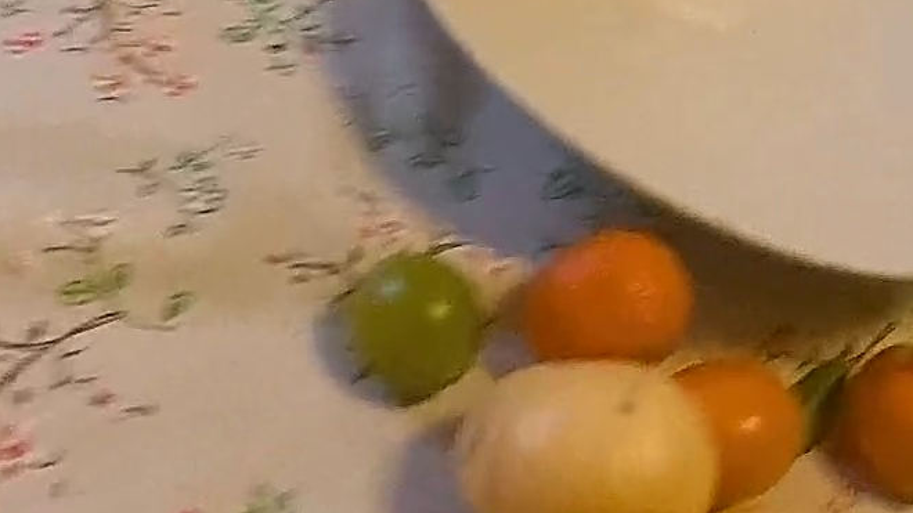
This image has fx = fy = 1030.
Question: Sweeping your eyes across this photo in one direction, from which side, right or left, should you start so that the green fruit near (x=414, y=315) is seen before the pale yellow fruit near (x=583, y=465)?
Answer: left

Question: A tool is carried from the pale yellow fruit near (x=583, y=465) straight over to the green fruit near (x=414, y=315). Does it head right or left in the picture?
Answer: left

